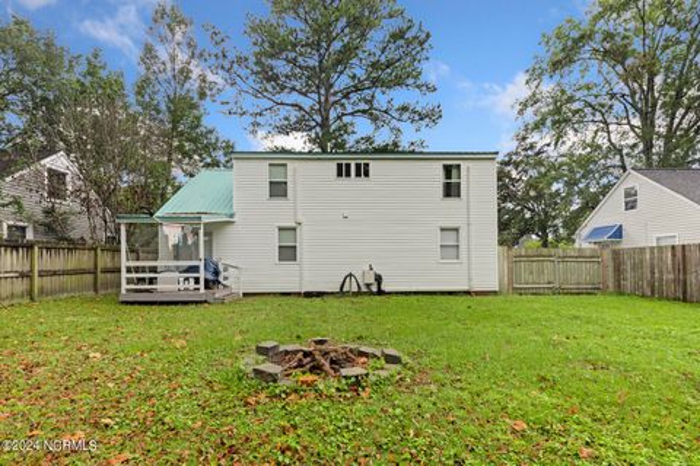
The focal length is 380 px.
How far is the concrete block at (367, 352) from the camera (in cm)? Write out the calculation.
Edges: (357, 350), (381, 354)
True size ~ 30.4 cm
Size in pixels = sqrt((381 - 357)**2 + (354 - 350)**2) = 24 px
Distance = focal length * true size / size in pixels = 380 * 30.4 / 24 = 481.3 cm
